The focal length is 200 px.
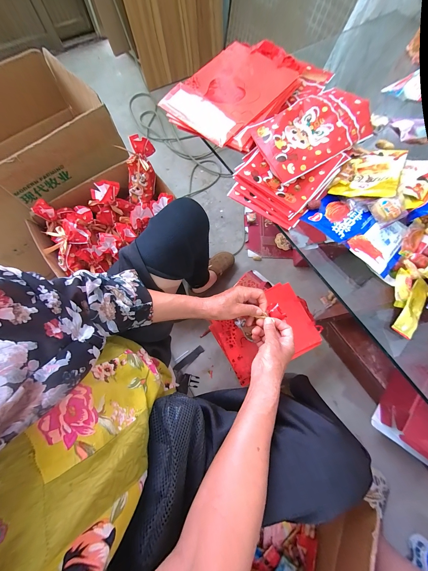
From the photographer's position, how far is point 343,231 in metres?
0.369

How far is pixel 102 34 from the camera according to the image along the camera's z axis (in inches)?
50.52

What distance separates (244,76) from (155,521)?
2.647 ft

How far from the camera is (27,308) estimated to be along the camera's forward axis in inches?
9.12

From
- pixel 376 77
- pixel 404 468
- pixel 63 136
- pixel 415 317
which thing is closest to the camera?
pixel 415 317

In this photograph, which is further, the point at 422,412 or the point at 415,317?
the point at 422,412

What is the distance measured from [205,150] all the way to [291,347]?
42.22 inches

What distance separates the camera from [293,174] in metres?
0.389

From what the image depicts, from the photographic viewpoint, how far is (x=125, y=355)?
1.074ft

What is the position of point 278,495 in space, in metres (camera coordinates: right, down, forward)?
(0.082, 0.268, 0.261)

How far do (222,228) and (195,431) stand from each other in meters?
0.796

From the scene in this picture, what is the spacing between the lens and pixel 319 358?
79.0 centimetres

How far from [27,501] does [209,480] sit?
0.603ft

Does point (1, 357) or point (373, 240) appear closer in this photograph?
point (1, 357)

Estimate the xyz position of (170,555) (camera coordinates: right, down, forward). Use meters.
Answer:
(-0.047, 0.293, 0.222)

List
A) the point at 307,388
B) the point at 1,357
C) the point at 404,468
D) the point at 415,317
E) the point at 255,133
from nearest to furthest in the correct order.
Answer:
the point at 1,357, the point at 415,317, the point at 255,133, the point at 307,388, the point at 404,468

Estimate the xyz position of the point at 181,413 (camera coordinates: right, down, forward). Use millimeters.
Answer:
(-52, 205, 328)

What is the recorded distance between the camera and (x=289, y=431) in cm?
31.1

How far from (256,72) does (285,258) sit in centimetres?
60.7

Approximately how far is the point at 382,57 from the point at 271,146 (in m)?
0.784

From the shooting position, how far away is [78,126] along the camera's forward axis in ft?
1.815

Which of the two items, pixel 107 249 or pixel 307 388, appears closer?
pixel 307 388

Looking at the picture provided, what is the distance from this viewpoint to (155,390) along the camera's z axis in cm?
34.0
